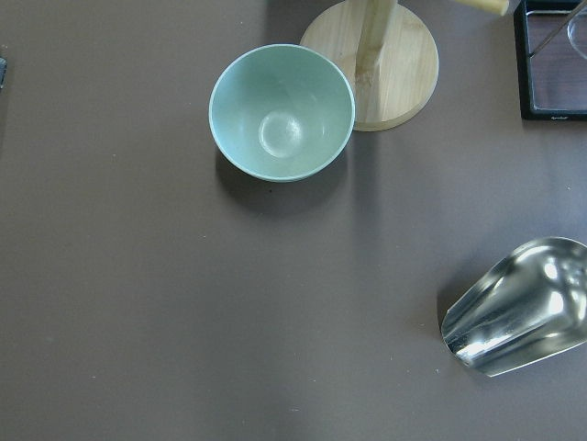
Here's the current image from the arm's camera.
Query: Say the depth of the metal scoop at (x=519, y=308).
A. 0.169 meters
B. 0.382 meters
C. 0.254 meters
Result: B
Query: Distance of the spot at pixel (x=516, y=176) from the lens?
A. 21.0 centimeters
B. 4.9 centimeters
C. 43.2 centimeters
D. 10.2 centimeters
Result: C
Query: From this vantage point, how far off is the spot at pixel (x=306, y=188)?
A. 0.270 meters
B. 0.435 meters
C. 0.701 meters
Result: B
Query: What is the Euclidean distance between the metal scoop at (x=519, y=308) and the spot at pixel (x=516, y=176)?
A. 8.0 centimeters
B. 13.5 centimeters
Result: B
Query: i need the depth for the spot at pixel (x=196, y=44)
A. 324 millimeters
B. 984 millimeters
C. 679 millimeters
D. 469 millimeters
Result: D
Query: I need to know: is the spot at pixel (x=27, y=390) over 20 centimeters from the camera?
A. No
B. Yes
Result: B
